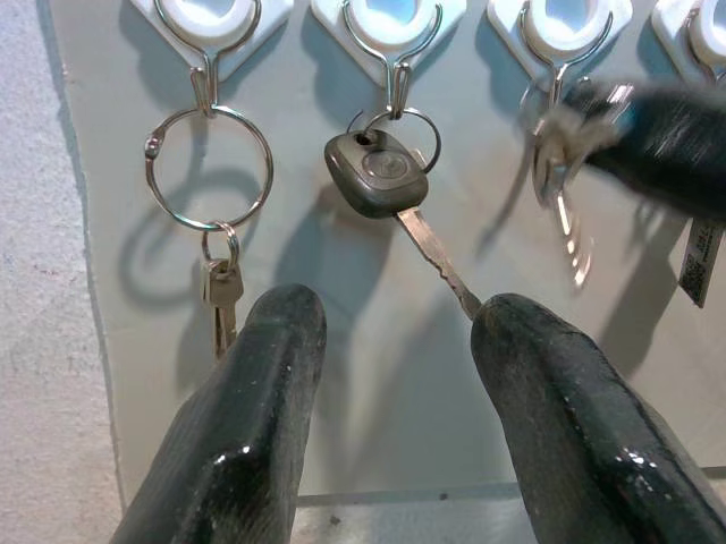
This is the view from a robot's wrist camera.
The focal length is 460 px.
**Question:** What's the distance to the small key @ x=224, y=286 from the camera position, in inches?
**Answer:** 6.5

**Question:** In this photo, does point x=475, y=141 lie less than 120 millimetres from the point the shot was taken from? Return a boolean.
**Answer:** False

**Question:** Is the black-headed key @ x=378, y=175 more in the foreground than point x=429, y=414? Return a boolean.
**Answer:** True

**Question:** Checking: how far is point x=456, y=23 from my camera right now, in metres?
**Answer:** 0.155

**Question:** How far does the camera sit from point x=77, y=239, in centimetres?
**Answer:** 16.7

